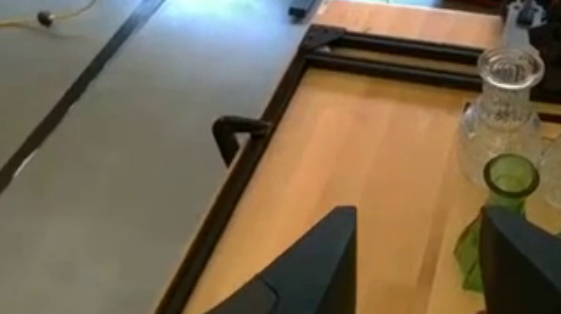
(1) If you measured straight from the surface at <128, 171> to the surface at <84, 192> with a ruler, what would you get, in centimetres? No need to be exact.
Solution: Roughly 15cm.
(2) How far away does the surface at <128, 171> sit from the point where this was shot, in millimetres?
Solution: Roughly 2007mm.
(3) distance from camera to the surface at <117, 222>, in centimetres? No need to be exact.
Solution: Roughly 188cm.
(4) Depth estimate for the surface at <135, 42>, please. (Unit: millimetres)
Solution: Roughly 2479mm.
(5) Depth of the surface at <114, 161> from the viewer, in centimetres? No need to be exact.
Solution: Roughly 205cm.
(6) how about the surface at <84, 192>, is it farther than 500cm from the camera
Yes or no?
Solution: No.
